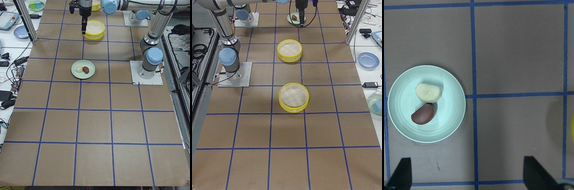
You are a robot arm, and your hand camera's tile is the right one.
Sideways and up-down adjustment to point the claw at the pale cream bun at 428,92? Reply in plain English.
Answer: 0.070 metres to the left and 0.035 metres up, then it's aligned.
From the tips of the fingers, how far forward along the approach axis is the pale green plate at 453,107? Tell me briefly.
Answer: Approx. 0.331 metres.
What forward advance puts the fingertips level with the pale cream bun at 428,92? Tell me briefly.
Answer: Looks like 0.293 metres.
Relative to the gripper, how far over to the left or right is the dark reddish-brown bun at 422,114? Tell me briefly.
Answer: Just about 0.084 metres to the left.
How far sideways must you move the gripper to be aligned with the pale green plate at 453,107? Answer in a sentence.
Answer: I'd say 0.009 metres to the left.
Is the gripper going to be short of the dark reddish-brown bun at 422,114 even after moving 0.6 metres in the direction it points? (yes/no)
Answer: No.
